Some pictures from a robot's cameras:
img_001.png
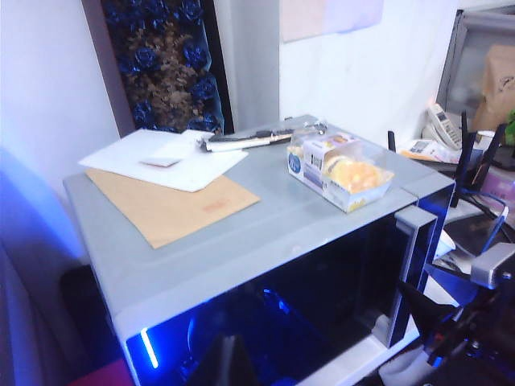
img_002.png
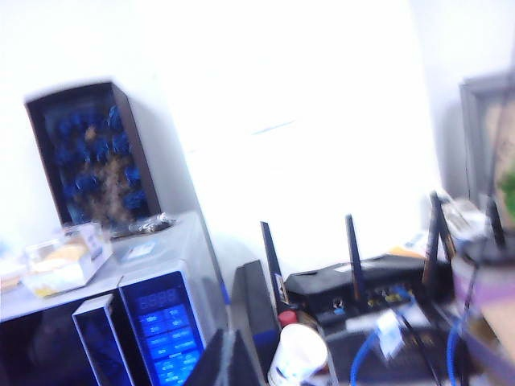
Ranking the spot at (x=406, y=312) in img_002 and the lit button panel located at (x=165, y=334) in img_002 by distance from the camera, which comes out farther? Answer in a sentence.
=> Of the two, the spot at (x=406, y=312) in img_002 and the lit button panel located at (x=165, y=334) in img_002, the farther is the spot at (x=406, y=312) in img_002.
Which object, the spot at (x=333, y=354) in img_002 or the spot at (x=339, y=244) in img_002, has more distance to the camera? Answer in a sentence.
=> Comparing how far the spot at (x=333, y=354) in img_002 and the spot at (x=339, y=244) in img_002 are from the camera, the farther is the spot at (x=339, y=244) in img_002.
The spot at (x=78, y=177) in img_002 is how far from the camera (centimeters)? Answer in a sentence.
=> The spot at (x=78, y=177) in img_002 has a depth from the camera of 90.0 centimetres.
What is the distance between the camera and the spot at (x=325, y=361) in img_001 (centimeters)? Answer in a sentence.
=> The camera is separated from the spot at (x=325, y=361) in img_001 by 55.7 centimetres.
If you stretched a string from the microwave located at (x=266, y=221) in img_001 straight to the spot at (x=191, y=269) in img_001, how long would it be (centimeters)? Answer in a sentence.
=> The vector from the microwave located at (x=266, y=221) in img_001 to the spot at (x=191, y=269) in img_001 has a length of 10.6 centimetres.
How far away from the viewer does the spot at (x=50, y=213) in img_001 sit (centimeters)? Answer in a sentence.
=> The distance from the camera to the spot at (x=50, y=213) in img_001 comes out to 82.9 centimetres.
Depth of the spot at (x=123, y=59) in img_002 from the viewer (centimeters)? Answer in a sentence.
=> The range from the camera to the spot at (x=123, y=59) in img_002 is 96.3 centimetres.
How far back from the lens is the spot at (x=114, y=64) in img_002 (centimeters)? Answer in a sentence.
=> The camera sees the spot at (x=114, y=64) in img_002 at a depth of 96.2 centimetres.
